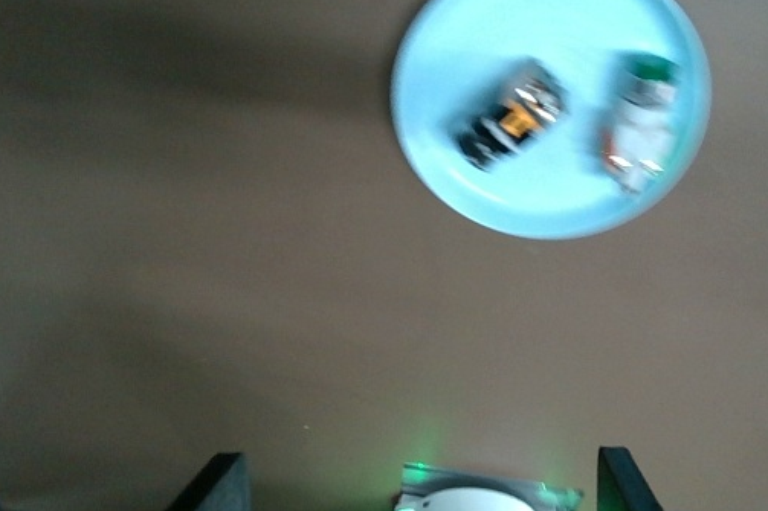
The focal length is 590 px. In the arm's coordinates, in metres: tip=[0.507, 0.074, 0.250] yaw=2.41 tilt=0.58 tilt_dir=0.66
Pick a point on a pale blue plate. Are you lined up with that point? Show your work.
Pale blue plate: pixel (576, 11)
Going straight down, the gripper lands at: (491, 86)
Offset right in the picture ≈ 0.048 m
Offset up in the picture ≈ 0.047 m
Picture right, in the arm's axes = (cos(yaw), sin(yaw)) = (cos(2.41), sin(2.41)) = (-0.744, 0.668)
Picture up, in the arm's axes = (-sin(yaw), cos(yaw)) = (-0.668, -0.744)
Move = offset right · picture right + offset up · picture up = 0.048 · (-0.744, 0.668) + 0.047 · (-0.668, -0.744) = (-0.067, -0.003) m
Target = tip + move = (0.507, 0.074) + (-0.067, -0.003) = (0.440, 0.071) m
Length of the move = √((-0.067)² + (-0.003)²) = 0.067 m
Lined up (within 0.02 m)? 0.067 ≥ 0.02, so no
